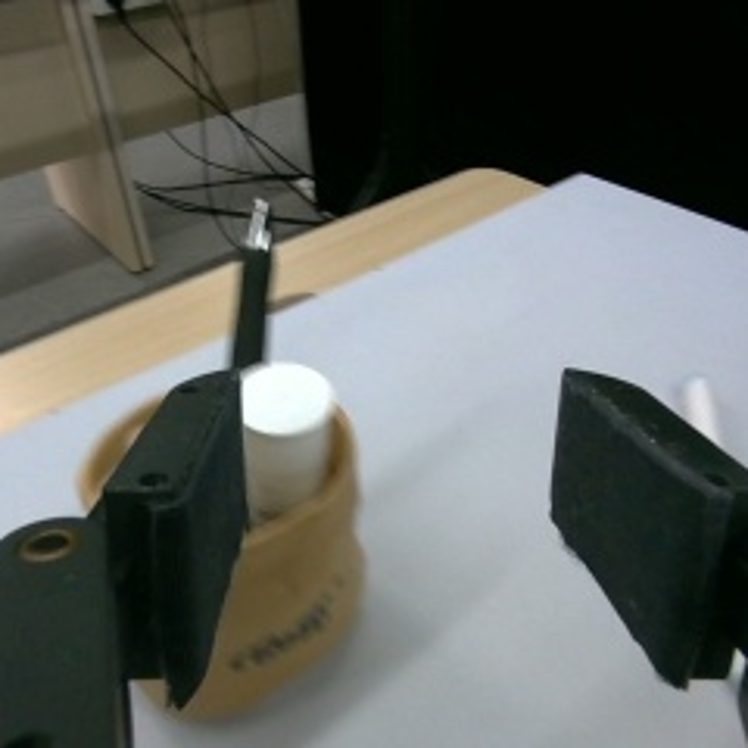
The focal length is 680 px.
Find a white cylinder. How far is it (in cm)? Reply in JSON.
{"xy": [288, 409], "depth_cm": 16.8}
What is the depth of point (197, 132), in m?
2.19
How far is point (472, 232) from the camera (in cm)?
44.3
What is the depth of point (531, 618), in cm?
23.0
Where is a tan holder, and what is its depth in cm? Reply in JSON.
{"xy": [288, 615], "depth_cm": 18.8}
